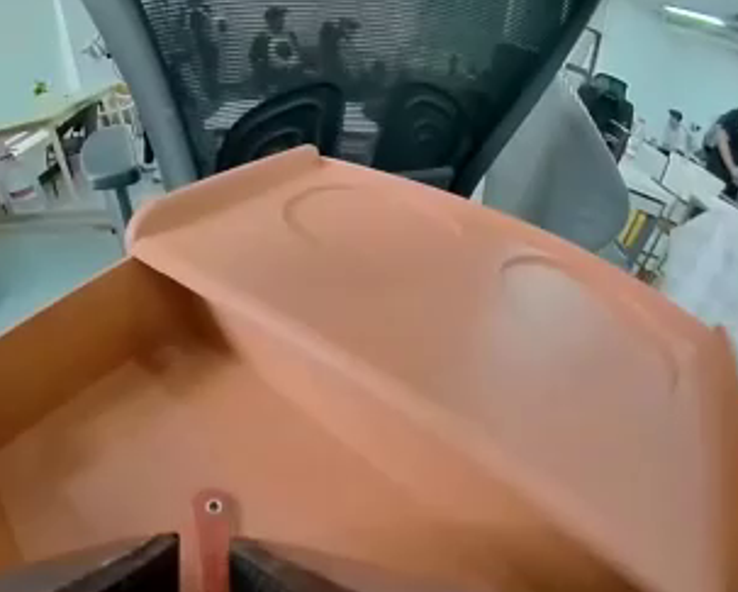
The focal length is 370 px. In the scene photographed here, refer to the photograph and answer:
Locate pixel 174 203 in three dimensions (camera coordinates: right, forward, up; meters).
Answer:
(-0.083, 0.149, 0.045)

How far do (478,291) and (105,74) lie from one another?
165.97 inches

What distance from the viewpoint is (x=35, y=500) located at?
87 mm

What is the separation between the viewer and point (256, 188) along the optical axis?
185mm

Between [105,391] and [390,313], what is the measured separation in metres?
0.13

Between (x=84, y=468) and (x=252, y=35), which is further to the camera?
(x=252, y=35)

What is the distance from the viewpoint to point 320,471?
5.16 inches

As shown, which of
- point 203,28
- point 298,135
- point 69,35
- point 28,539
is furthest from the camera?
point 69,35

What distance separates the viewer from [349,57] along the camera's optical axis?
0.32 m

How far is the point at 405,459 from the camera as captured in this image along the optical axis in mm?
128

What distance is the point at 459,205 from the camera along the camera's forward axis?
0.20 meters

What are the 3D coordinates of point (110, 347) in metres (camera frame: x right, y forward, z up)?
(-0.115, 0.138, -0.020)

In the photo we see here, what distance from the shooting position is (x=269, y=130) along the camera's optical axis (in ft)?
1.12

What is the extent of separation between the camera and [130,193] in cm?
49.8

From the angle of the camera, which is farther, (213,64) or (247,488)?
(213,64)

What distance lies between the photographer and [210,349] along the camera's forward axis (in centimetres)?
16.6

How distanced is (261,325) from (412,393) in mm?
50

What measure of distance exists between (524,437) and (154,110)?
12.53 inches

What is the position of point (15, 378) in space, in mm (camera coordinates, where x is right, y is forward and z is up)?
(-139, 99, -29)

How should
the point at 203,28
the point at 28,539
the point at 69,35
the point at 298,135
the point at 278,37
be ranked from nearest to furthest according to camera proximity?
the point at 28,539 < the point at 203,28 < the point at 278,37 < the point at 298,135 < the point at 69,35

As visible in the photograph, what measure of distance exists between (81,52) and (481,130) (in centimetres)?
411.0

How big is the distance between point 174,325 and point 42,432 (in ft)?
0.27

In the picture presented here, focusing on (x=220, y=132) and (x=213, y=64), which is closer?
(x=213, y=64)
